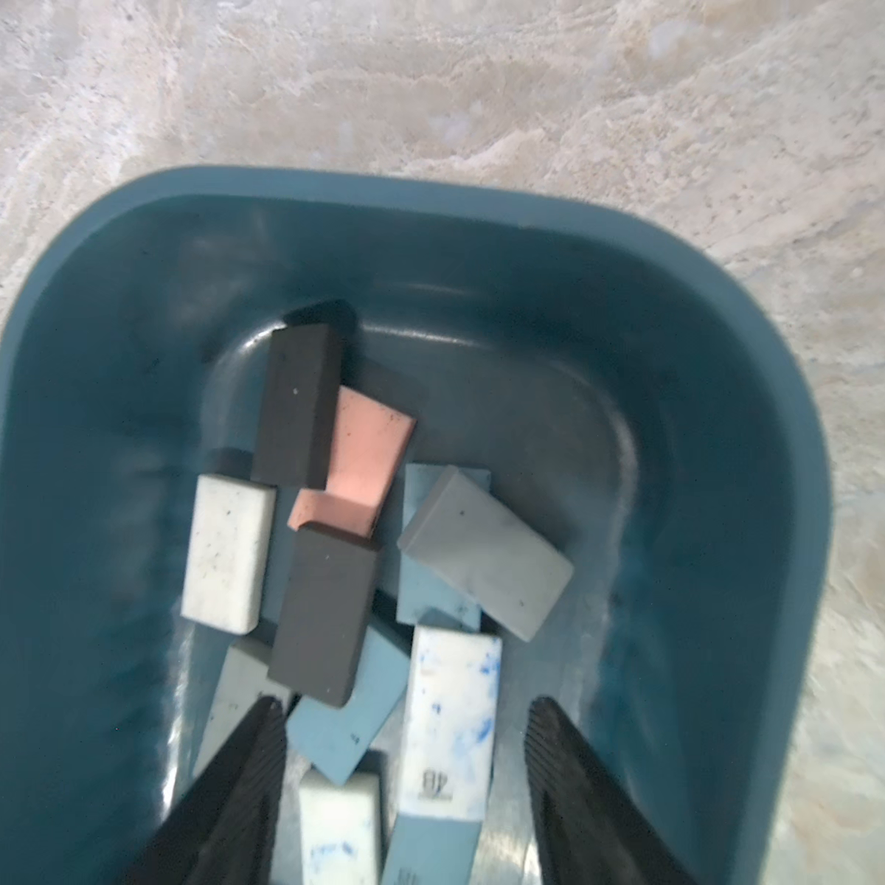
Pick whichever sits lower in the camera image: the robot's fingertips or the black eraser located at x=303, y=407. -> In the camera image, the robot's fingertips appear lower than the black eraser located at x=303, y=407.
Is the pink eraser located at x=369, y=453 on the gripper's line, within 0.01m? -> No
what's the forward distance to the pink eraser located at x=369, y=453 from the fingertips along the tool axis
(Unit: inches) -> The along-axis distance from the fingertips to the pink eraser located at x=369, y=453 works out to 2.7in.
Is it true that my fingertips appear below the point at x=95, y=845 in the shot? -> No.
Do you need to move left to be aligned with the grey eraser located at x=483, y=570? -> No
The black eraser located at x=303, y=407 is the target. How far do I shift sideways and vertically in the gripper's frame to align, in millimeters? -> The sideways and vertical offset from the gripper's axis to the black eraser located at x=303, y=407 is 32mm to the left and 32mm up.
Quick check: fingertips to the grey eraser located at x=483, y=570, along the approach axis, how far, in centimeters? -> For the fingertips to be even with the grey eraser located at x=483, y=570, the arm must advance 4.2cm.
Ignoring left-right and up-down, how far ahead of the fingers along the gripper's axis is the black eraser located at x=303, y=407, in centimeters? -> The black eraser located at x=303, y=407 lies ahead of the gripper tips, along the gripper axis, by 7.1cm.
